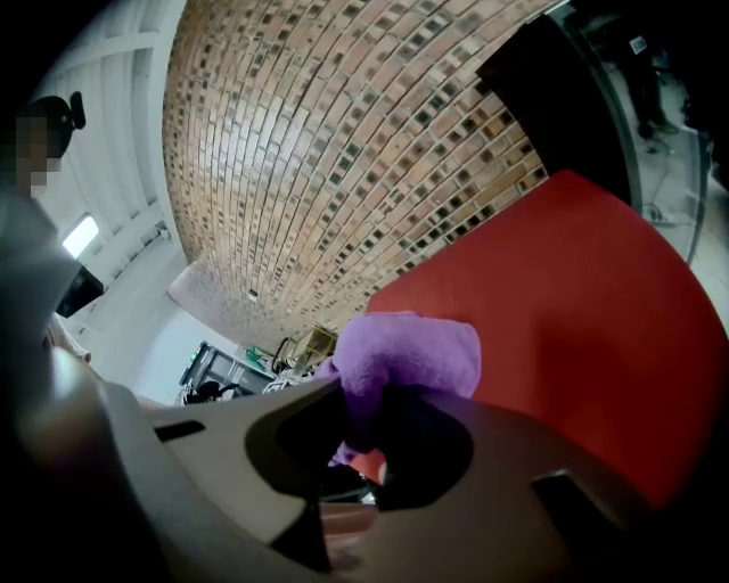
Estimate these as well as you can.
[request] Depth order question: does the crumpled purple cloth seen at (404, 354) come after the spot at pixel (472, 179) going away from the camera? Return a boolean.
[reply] False
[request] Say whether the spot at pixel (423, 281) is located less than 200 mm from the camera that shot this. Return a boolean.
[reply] False
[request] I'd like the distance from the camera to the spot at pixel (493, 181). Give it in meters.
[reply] 0.479 m.
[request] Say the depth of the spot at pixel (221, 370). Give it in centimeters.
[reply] 459.3 cm.
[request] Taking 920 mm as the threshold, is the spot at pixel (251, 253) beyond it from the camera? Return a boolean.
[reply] True
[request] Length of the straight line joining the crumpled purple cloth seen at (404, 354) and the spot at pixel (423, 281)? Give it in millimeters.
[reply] 451 mm.
